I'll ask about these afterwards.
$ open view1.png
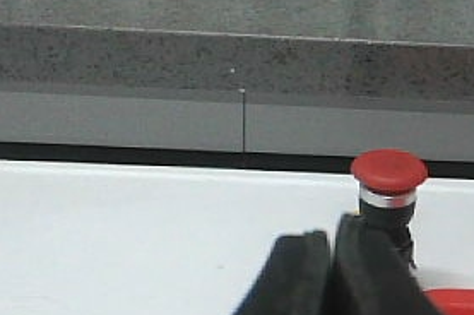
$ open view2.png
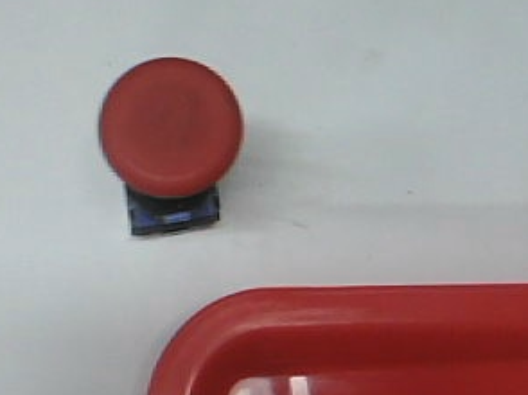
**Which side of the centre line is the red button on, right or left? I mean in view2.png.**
left

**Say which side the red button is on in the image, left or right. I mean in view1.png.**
right

